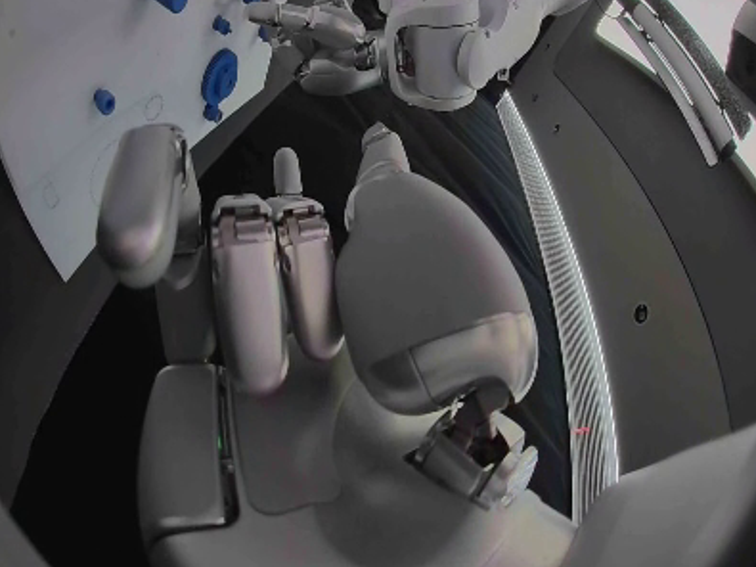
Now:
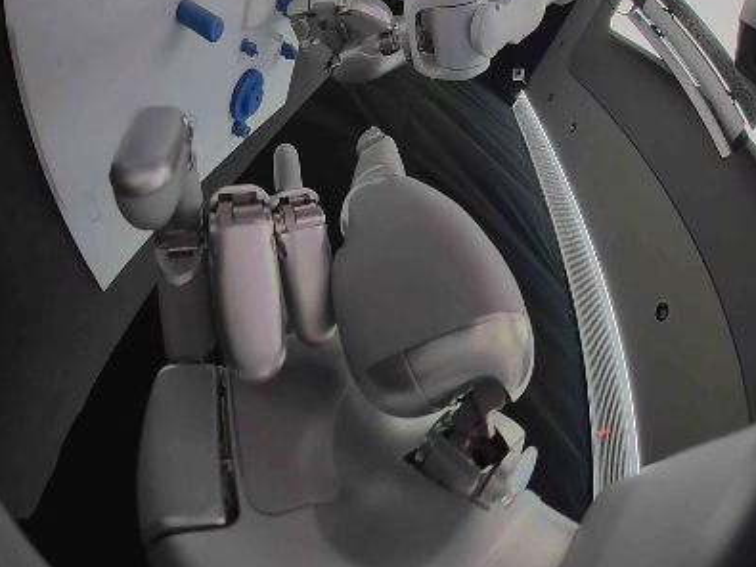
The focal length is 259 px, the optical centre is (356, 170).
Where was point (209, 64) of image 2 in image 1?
[177, 39]
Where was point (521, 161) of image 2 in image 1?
[504, 160]
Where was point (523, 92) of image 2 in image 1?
[507, 92]
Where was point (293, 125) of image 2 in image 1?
[272, 113]
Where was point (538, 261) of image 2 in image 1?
[519, 260]
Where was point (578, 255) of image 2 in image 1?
[558, 256]
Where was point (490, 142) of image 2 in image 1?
[474, 140]
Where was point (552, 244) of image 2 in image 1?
[532, 243]
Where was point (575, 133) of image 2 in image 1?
[558, 135]
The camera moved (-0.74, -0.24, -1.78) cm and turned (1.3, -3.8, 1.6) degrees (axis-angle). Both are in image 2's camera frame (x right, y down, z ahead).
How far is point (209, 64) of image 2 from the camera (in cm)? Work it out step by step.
Match in image 1: (177, 39)
Lens distortion: too large to triangulate
Depth by eye ≈ 21.1 cm
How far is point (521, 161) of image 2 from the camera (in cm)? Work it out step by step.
Match in image 1: (504, 160)
Lens distortion: too large to triangulate
Depth by eye ≈ 213.6 cm
